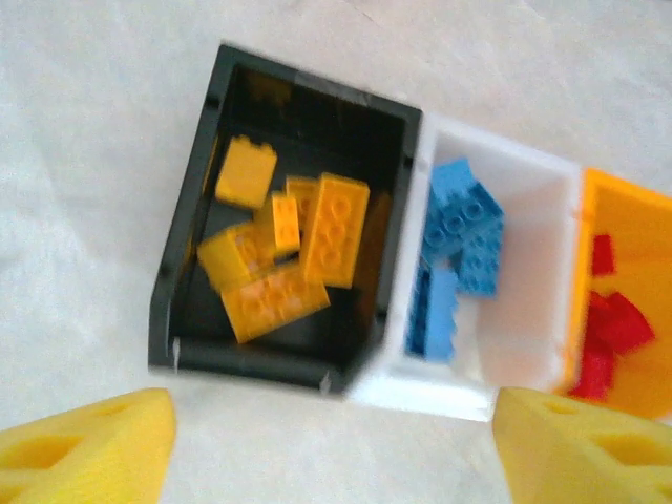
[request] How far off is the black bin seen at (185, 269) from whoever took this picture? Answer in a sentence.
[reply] The camera is 8.7 inches from the black bin seen at (185, 269).
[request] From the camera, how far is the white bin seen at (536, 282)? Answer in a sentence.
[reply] That's 10.9 inches.
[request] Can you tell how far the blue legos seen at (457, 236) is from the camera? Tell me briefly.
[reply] About 11.5 inches.
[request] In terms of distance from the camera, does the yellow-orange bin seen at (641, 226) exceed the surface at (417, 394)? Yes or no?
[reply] Yes
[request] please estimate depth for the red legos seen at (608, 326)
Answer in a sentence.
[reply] It's 12.2 inches away.
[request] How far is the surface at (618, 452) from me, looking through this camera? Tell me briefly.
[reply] About 2.7 inches from the camera.
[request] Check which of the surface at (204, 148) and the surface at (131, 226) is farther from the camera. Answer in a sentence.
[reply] The surface at (131, 226) is the more distant one.
